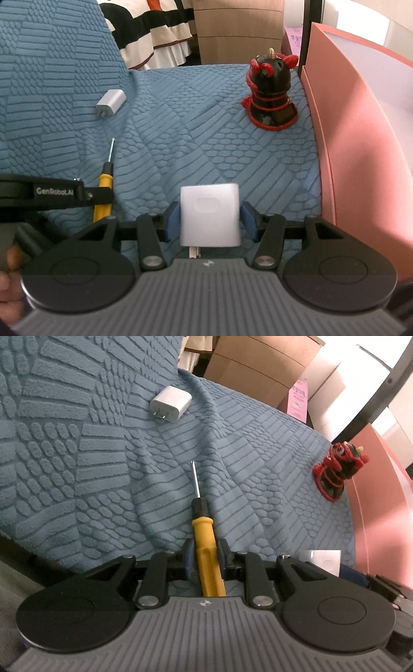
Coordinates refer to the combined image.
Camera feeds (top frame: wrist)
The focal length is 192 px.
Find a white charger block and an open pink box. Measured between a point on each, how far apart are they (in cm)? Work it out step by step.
White charger block: at (210, 214), depth ≈ 13.1 cm
Open pink box: at (356, 129), depth ≈ 11.9 cm
Gap across the image ≈ 13.2 cm
Depth gap = 13.1 - 11.9 = 1.2 cm
Distance = √(gap across the image² + depth gap²) = √(13.2² + 1.2²) = 13.3 cm
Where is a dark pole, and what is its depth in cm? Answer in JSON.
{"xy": [312, 31], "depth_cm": 22.3}
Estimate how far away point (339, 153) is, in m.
0.149
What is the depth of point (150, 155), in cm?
24.2
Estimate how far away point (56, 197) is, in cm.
10.0
